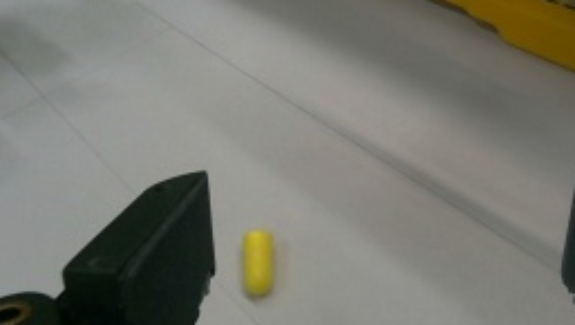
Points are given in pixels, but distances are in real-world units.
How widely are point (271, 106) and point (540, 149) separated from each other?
0.456ft

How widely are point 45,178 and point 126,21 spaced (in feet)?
0.47

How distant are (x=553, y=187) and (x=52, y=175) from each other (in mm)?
242

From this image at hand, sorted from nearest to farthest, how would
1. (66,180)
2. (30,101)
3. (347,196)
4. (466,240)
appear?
(466,240)
(347,196)
(66,180)
(30,101)

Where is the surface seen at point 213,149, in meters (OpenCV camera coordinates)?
(-0.037, -0.007, 0.255)

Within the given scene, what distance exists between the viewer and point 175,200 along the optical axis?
3.47 inches

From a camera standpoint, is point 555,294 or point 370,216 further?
point 370,216

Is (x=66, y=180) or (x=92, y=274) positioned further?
(x=66, y=180)

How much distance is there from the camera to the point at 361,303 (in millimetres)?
182

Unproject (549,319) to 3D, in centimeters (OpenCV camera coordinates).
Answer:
(9.4, 5.6, 16.3)

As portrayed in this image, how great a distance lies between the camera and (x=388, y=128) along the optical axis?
0.24 metres

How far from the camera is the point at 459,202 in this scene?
0.20m

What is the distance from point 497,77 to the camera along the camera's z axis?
25.2 cm

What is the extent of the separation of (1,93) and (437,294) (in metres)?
0.29

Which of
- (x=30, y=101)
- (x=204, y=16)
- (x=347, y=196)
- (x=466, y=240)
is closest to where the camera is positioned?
(x=466, y=240)

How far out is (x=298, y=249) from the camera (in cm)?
20.4

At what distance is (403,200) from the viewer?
21.0cm

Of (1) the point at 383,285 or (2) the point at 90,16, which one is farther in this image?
(2) the point at 90,16

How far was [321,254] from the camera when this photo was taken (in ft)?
0.66

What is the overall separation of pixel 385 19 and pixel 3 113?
0.24m

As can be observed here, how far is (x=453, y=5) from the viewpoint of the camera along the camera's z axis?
0.992 feet

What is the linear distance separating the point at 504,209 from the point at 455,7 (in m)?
0.16

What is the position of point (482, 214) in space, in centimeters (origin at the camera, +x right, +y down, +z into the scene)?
(8.3, 2.2, 19.8)
